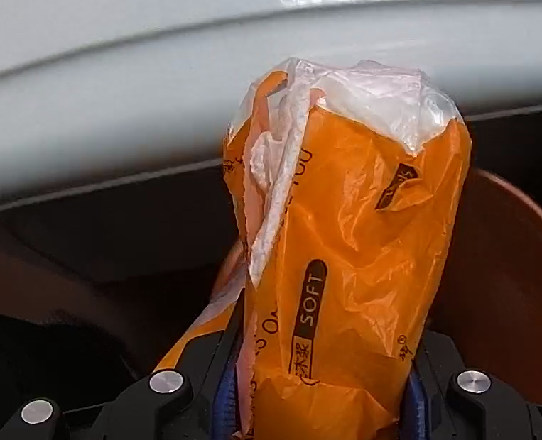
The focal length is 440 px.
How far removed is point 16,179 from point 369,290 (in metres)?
0.17

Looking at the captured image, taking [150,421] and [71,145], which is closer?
[150,421]

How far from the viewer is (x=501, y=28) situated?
20.1 centimetres

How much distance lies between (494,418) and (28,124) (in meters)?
0.21

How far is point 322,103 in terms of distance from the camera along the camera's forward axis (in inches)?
3.74

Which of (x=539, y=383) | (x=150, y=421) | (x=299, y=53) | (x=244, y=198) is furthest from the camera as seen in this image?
(x=539, y=383)

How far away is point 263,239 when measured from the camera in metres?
0.09

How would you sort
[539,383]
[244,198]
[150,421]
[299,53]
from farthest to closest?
[539,383], [299,53], [244,198], [150,421]

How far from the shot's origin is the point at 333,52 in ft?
0.63

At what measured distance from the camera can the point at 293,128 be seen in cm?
9.3

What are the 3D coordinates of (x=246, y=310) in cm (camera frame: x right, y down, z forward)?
(-0.5, 1.8, 8.6)

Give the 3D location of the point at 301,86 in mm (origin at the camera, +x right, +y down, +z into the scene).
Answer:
(7, -31, 98)

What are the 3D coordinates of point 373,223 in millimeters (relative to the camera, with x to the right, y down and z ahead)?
(20, 1, 86)

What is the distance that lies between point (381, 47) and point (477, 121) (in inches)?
2.42

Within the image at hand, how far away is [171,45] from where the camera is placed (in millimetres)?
197

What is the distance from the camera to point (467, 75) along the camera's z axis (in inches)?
7.25

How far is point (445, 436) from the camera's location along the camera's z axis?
6.6cm

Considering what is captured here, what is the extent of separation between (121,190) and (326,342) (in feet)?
0.47

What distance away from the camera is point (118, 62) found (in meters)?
0.19

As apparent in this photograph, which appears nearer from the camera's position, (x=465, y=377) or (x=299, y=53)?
(x=465, y=377)

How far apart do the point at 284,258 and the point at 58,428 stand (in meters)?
0.06

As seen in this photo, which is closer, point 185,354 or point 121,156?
point 185,354

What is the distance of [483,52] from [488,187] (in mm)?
99
